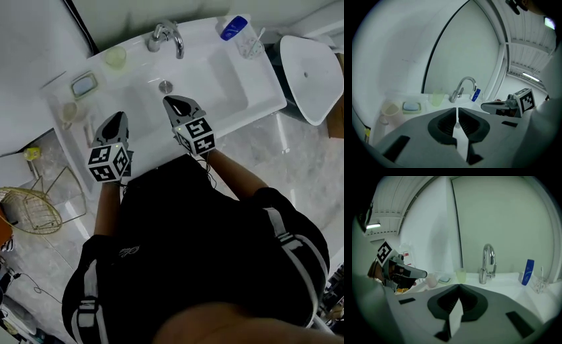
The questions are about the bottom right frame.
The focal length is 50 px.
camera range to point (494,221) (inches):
13.4
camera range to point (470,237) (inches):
18.6
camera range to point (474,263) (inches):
20.1
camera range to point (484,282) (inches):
11.9
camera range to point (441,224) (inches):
16.2
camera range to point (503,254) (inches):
14.8
